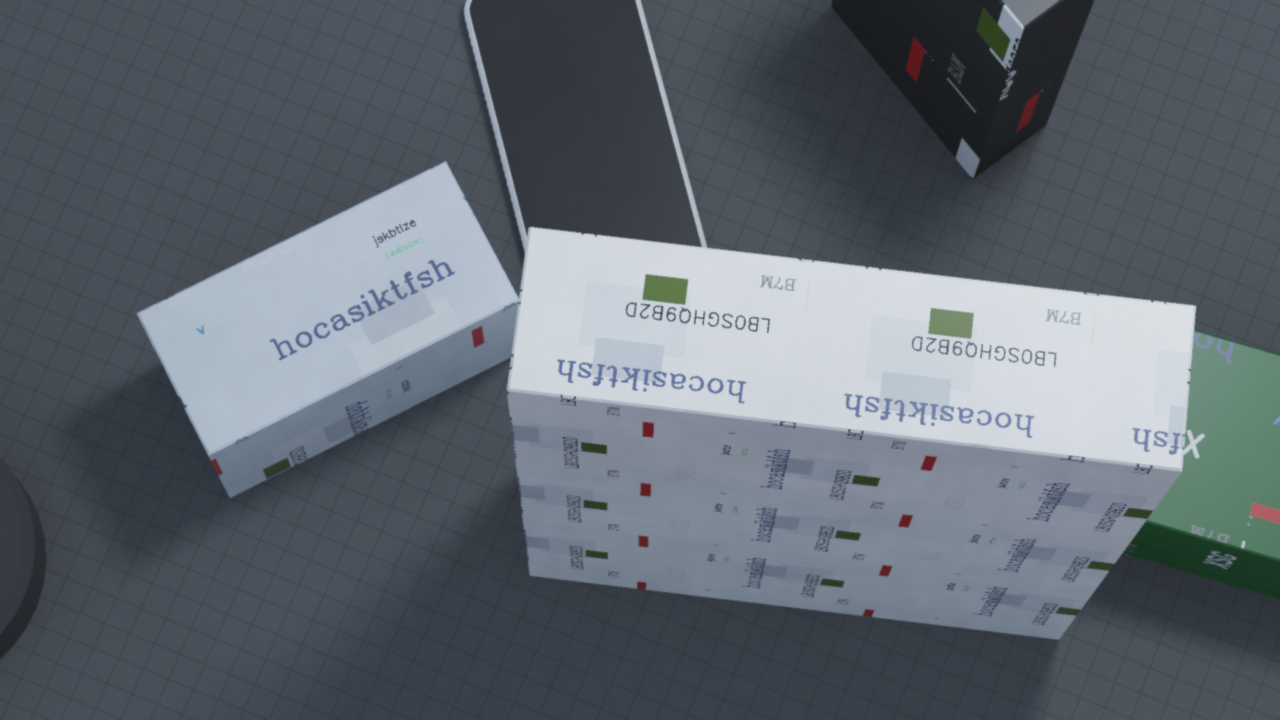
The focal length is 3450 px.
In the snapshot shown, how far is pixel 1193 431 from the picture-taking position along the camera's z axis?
1.290 metres

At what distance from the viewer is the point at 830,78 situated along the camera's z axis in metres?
1.388

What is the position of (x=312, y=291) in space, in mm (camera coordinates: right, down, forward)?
(-122, -26, 1286)

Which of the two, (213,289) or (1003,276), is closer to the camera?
(213,289)

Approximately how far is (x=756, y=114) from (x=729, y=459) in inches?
12.30

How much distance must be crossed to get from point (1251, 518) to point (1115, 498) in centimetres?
20.9

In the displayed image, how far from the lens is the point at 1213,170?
138.0 centimetres

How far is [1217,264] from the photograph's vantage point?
137.0 cm

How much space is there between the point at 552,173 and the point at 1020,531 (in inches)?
11.85

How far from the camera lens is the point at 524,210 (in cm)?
136.5

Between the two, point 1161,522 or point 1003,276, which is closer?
point 1161,522

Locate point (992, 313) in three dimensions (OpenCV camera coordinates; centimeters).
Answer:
(10.8, -1.4, 105.4)

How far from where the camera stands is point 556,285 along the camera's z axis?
1.055m

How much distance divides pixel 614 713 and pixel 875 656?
0.338 ft

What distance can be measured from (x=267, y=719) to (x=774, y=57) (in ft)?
1.093

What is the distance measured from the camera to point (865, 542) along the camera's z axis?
1.199 m

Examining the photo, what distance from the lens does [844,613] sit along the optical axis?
133.3 cm

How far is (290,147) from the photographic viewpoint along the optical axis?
1.379m

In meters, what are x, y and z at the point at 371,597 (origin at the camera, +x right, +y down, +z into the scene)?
(-0.104, 0.092, 1.334)

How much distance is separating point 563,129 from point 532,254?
0.321m
